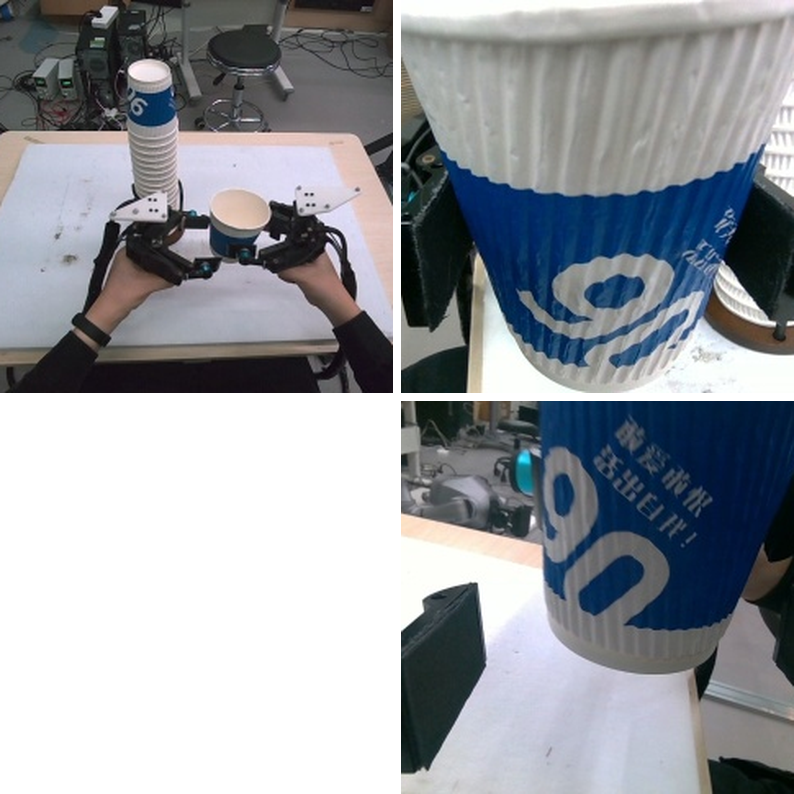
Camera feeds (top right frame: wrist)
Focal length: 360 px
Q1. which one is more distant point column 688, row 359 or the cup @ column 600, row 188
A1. Point column 688, row 359 sits farther back.

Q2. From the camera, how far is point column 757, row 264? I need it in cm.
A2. Close to 9.4 centimetres.

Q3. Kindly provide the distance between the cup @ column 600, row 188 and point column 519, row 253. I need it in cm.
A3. Just about 2.4 centimetres.

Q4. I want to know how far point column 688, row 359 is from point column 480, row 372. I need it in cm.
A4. About 16.7 centimetres.

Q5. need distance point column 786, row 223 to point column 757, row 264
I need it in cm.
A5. It's about 1.6 centimetres.

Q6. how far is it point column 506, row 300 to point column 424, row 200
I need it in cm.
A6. roughly 3.2 centimetres

